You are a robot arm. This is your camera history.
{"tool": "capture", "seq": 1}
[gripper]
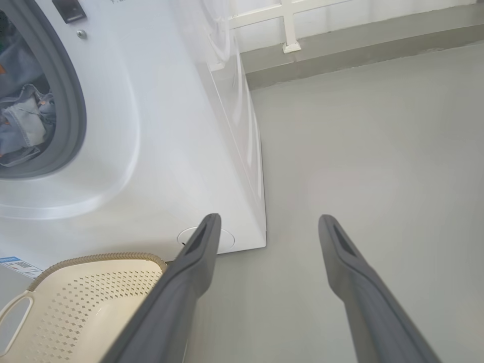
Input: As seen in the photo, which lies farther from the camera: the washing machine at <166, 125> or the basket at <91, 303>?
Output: The basket.
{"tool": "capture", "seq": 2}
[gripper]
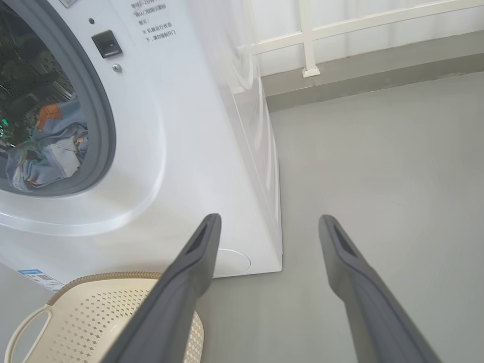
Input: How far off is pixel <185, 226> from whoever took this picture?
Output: 38.7 cm.
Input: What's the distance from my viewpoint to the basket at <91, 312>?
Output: 48.7 cm.
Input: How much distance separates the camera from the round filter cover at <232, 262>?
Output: 44.9 cm.
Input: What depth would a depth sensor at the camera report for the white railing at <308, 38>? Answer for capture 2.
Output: 83.3 cm.
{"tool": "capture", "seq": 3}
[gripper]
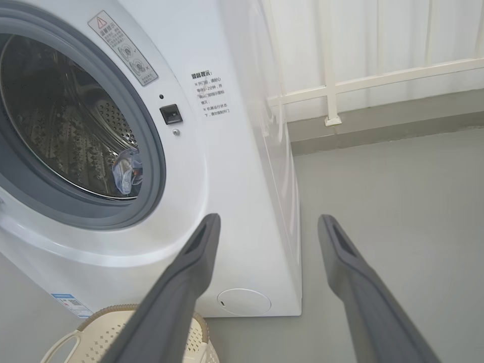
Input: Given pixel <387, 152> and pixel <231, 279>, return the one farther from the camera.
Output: Pixel <387, 152>.
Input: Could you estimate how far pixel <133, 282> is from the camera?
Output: 48.4 cm.
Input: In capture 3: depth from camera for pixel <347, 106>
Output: 99.7 cm.
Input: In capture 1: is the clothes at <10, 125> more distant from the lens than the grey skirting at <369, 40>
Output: No.
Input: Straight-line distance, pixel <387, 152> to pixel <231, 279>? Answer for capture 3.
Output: 69.2 cm.
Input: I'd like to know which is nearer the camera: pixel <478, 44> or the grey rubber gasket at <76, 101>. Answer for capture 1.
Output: The grey rubber gasket at <76, 101>.
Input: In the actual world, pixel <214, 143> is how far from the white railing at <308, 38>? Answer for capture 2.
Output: 76.2 cm.
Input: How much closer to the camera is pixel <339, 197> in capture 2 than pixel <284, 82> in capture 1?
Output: 31.4 cm.
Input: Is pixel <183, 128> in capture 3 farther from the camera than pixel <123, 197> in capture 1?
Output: No.
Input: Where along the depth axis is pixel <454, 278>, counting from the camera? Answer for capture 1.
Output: 34.8 cm.
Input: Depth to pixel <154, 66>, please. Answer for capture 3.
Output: 26.6 cm.
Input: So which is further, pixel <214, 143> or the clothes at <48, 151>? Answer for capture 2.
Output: The clothes at <48, 151>.
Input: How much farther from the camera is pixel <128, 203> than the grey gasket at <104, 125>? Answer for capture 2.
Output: 9.0 cm.
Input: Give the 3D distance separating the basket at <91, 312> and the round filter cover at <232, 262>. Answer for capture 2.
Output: 29.1 cm.
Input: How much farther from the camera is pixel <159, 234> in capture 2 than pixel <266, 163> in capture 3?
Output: 9.5 cm.
